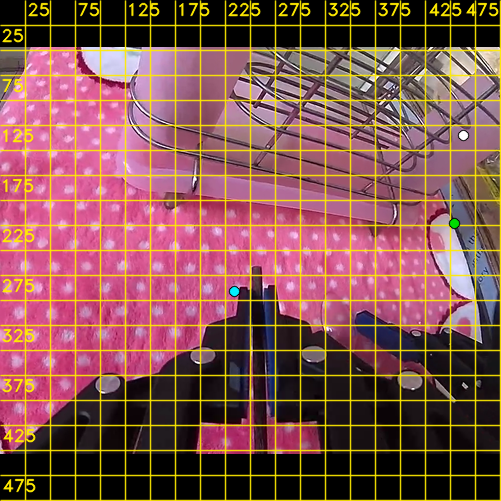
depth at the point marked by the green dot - 41.0 cm.
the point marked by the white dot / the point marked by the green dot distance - 29.2 cm.
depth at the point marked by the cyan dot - 20.2 cm.
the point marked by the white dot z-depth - 17.5 cm.
